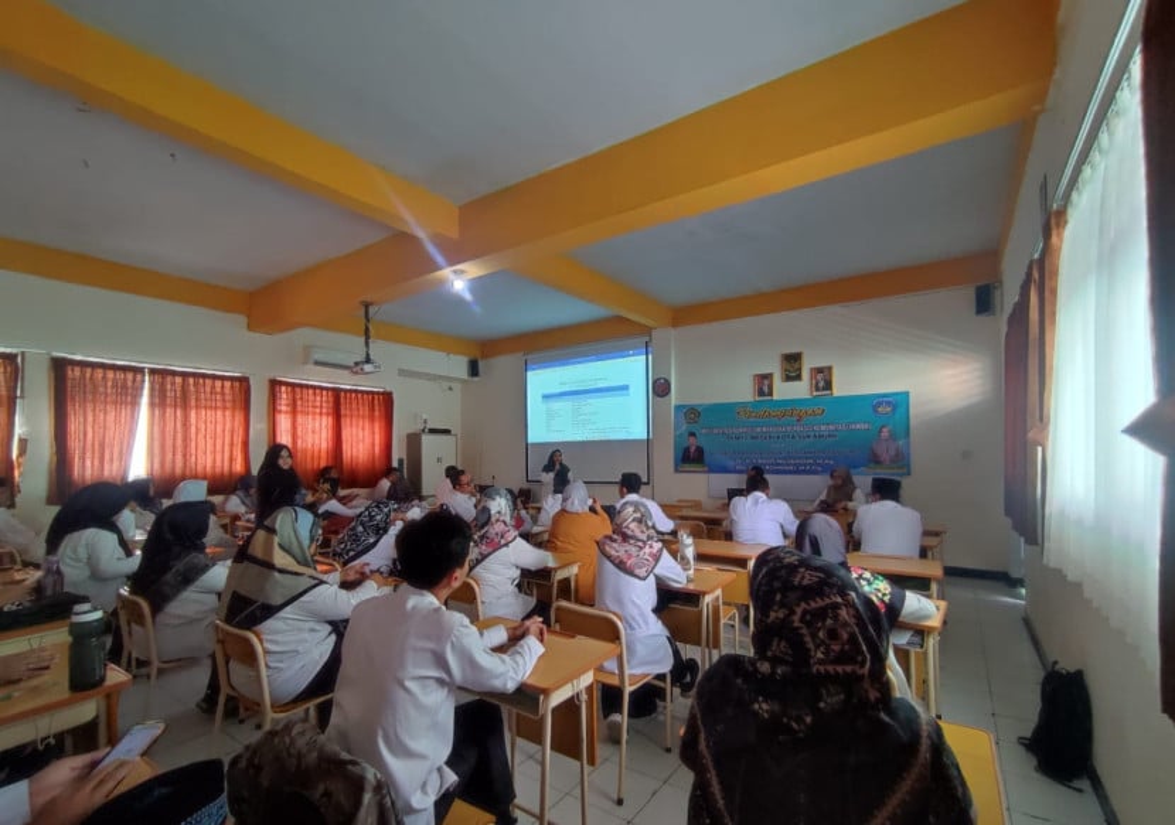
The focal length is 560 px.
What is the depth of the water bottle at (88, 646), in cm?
162.9
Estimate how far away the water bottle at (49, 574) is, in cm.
261.3
